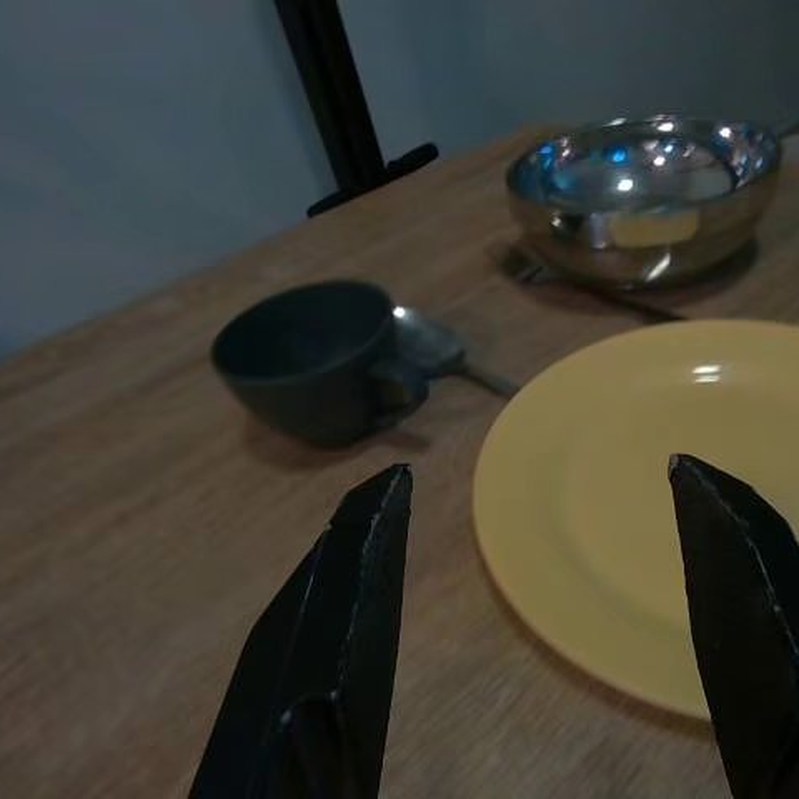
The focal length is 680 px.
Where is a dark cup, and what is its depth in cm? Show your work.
Location: (313, 382)
Opposite edges: (241, 400), (395, 333)
Apparent size = √((395 - 241)² + (400 - 333)²) = 168 px
Physical size ≈ 8.1 cm
Distance = focal length × physical size / apparent size = 680 × 8.1 / 168 = 32.8 cm
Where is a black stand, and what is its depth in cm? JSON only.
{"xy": [313, 29], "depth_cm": 92.5}
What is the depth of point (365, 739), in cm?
7.5
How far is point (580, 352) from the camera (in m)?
0.370
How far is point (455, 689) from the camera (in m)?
0.244
